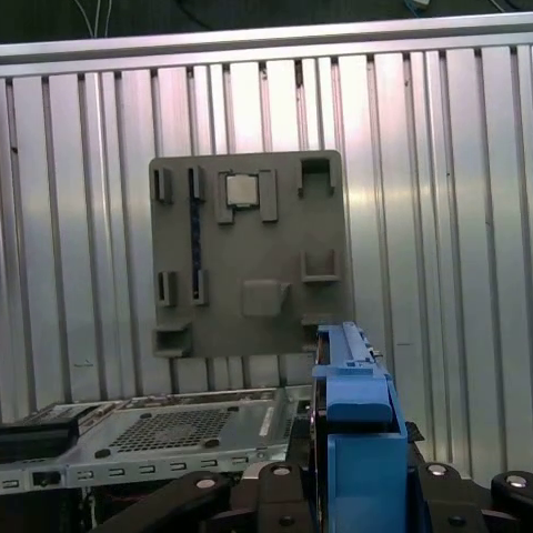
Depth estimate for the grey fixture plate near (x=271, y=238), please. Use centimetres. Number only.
47.8

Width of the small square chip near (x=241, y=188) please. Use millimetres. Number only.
34

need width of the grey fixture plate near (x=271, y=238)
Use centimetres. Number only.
21.2

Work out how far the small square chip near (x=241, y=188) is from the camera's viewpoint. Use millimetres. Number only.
468

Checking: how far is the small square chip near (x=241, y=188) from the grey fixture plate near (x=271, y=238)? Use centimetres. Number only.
6.2

